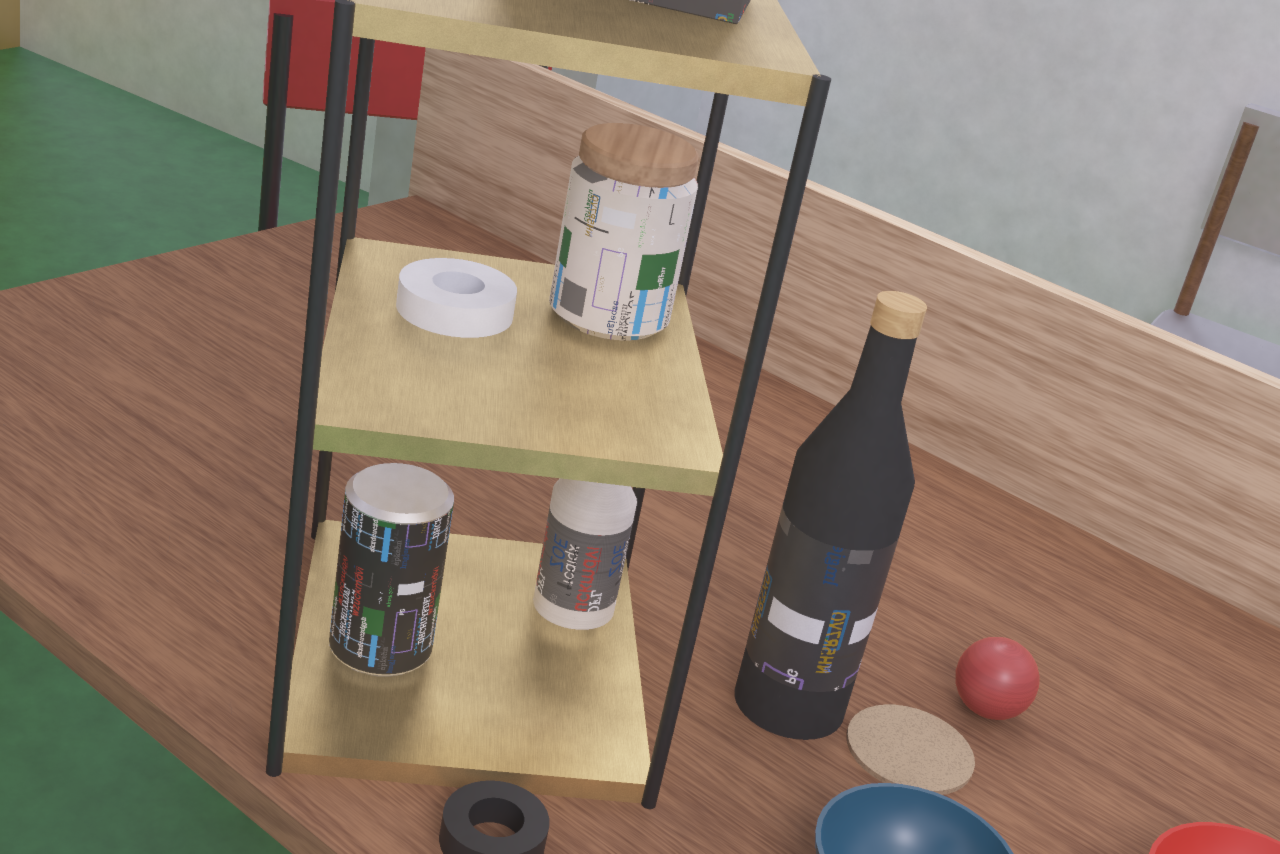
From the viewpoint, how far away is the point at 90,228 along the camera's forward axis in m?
3.491

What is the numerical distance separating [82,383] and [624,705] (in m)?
0.552

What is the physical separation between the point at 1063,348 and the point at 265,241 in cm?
77.7

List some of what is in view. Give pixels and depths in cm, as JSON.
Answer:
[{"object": "bottle", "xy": [834, 542], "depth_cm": 98.3}]

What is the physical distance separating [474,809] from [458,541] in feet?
0.905

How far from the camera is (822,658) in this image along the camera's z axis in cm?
102.3

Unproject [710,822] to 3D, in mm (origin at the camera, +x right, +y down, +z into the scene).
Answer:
(43, 239, 969)

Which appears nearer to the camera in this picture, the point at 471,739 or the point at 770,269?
the point at 770,269

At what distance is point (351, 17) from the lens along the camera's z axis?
72.8 centimetres

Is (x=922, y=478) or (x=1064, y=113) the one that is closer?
(x=922, y=478)

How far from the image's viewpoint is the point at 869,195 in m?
3.275

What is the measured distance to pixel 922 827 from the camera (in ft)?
3.175

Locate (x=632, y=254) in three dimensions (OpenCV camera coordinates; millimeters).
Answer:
(-4, -102, 951)

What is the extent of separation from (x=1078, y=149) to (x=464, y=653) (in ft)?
7.516

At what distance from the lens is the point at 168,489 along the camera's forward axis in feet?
3.865

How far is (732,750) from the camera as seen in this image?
1033 millimetres

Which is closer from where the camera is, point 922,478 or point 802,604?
point 802,604

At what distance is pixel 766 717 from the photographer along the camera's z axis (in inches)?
41.46
